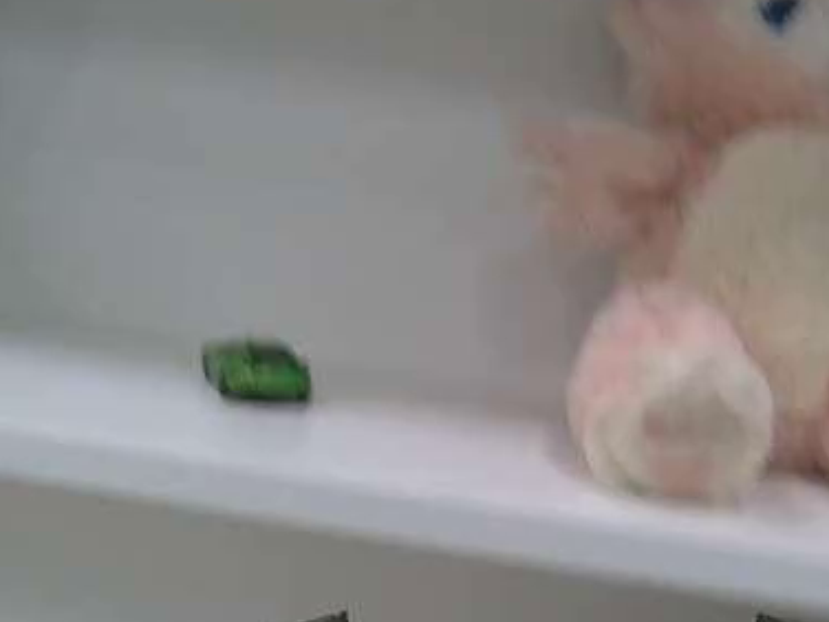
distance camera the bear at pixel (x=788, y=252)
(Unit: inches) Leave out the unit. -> 14.5
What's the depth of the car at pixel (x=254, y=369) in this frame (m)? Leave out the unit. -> 0.378
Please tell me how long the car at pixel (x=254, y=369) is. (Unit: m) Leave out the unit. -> 0.049
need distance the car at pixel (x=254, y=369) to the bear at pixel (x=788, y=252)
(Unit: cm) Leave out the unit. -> 23.7
